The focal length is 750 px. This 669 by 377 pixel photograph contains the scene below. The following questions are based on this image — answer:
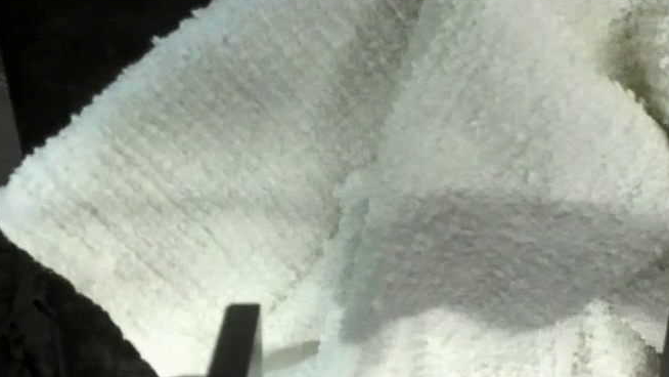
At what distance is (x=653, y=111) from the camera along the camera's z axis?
0.163 meters

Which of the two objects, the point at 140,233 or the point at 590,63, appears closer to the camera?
the point at 590,63

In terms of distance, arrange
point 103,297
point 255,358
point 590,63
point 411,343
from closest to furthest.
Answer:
1. point 255,358
2. point 590,63
3. point 411,343
4. point 103,297

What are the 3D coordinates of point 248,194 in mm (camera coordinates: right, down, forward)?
(-23, 2, 197)

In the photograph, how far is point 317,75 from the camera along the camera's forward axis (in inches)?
7.22

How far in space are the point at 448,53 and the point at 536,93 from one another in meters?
0.020

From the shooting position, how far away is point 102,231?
201 millimetres

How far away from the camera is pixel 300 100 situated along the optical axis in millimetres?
186

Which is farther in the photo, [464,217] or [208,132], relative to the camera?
[208,132]

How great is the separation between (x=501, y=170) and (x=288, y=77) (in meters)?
0.056

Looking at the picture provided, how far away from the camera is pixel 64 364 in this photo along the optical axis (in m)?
1.243

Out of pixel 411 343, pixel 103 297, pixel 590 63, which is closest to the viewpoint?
pixel 590 63

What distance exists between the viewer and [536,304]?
17.8cm

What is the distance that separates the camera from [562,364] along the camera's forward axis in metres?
0.189

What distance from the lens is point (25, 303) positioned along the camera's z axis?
1211 millimetres

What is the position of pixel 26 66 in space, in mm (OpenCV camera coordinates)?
(-82, -32, 200)

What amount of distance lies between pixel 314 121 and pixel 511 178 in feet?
0.169

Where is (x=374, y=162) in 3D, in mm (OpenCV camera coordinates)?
(9, -6, 177)

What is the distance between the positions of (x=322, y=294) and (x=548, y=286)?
0.058 meters

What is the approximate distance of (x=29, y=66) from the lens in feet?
0.655

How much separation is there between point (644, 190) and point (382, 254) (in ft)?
0.195

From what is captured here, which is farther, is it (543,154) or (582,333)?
(582,333)

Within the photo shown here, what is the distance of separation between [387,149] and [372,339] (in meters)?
0.051
